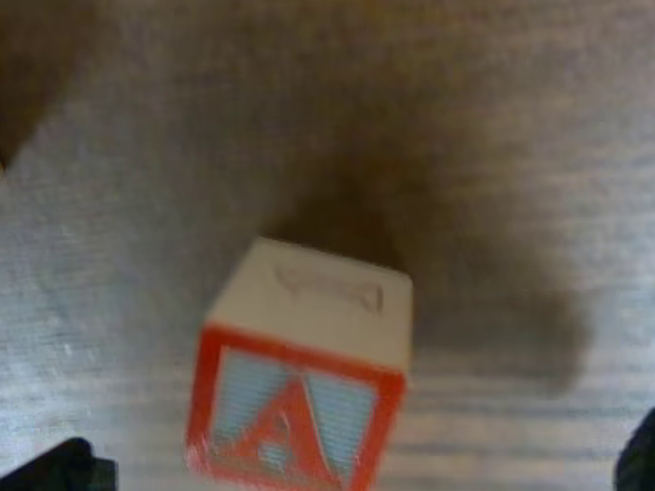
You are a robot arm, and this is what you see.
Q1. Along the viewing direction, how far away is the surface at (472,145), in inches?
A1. 3.7 in

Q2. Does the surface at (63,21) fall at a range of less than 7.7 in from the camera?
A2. yes

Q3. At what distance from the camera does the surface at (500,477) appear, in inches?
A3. 4.8 in

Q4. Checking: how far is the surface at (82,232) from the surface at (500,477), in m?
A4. 0.102 m

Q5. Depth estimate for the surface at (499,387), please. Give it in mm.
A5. 112 mm

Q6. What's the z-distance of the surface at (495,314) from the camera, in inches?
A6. 4.2 in

